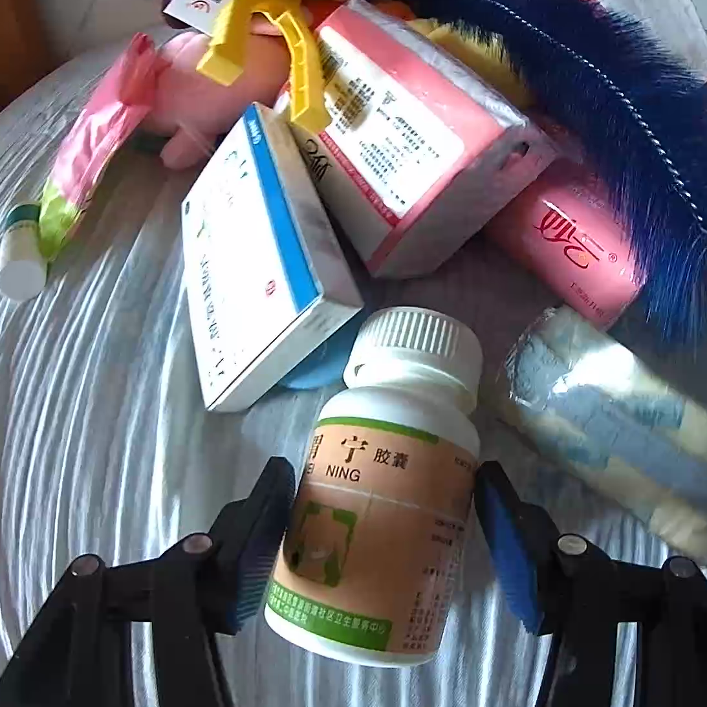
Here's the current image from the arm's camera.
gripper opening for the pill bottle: 4.8 cm
